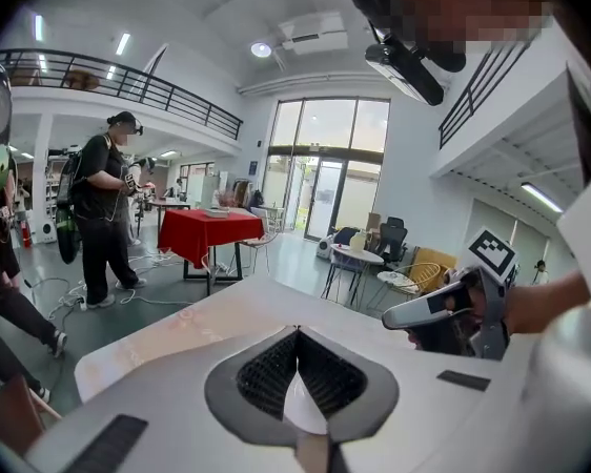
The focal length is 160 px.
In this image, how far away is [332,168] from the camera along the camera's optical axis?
13.923ft

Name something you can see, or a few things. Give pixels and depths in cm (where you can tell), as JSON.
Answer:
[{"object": "red-covered table", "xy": [209, 231], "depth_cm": 110.8}, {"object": "person", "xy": [104, 201]}]

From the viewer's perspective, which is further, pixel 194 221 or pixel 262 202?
pixel 262 202

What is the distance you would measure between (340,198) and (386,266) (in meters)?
2.128

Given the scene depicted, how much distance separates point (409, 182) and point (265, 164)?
4.094 metres

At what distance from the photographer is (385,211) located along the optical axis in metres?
3.555

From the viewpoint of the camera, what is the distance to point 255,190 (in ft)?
15.432

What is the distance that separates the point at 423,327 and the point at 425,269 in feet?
11.991

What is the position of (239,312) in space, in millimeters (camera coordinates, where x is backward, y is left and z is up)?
(-398, 156, -209)

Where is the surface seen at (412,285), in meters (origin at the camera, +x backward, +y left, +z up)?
(-1.240, -1.084, -0.437)

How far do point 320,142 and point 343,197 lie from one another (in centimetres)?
174.9

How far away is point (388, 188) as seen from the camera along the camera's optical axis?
3478mm

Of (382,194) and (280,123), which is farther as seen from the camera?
(280,123)

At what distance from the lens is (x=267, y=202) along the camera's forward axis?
16.631ft

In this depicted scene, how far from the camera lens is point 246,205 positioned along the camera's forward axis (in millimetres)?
4554

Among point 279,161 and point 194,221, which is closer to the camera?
point 194,221

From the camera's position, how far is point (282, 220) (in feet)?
15.978

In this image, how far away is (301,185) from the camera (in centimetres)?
473.7
